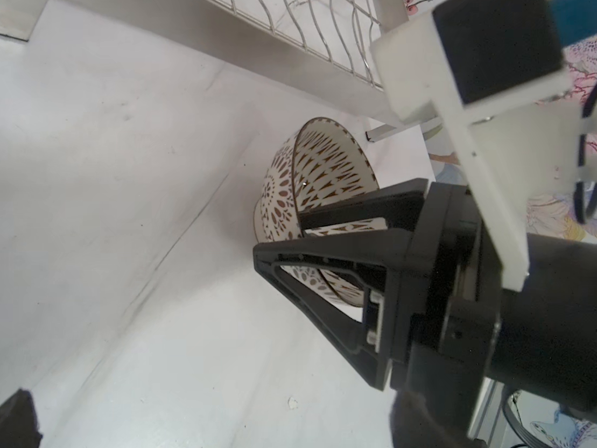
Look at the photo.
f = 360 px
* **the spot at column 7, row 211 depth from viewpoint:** 12.8 centimetres
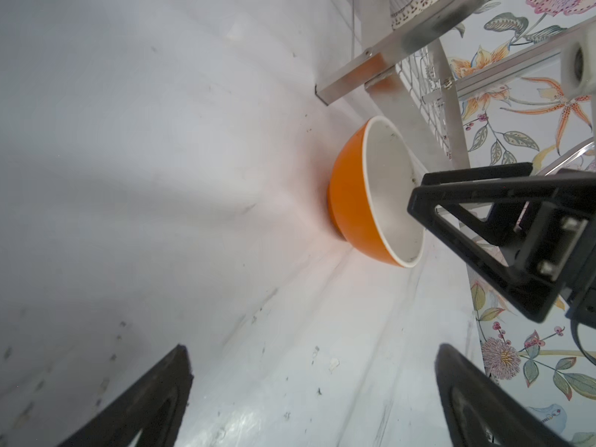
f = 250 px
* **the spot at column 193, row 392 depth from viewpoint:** 12.1 centimetres
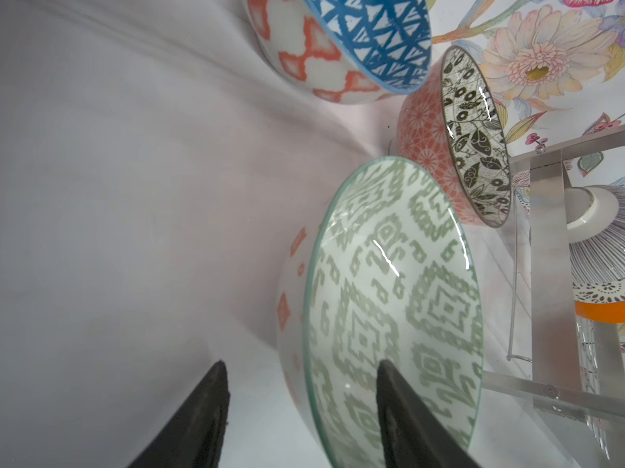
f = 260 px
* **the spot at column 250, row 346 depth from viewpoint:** 11.5 centimetres
